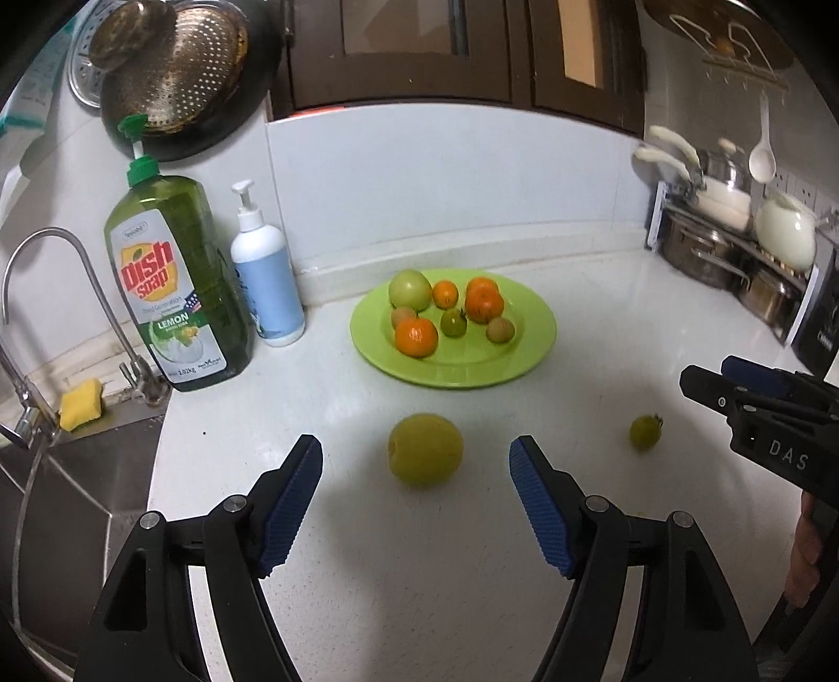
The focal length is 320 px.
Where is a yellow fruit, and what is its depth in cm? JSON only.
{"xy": [423, 446], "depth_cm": 19.0}
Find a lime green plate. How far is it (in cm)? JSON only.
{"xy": [470, 361], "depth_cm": 30.5}
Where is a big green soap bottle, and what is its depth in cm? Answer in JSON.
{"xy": [170, 268], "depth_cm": 21.6}
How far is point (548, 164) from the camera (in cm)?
41.0
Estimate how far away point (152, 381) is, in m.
0.294
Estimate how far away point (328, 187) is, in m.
0.342
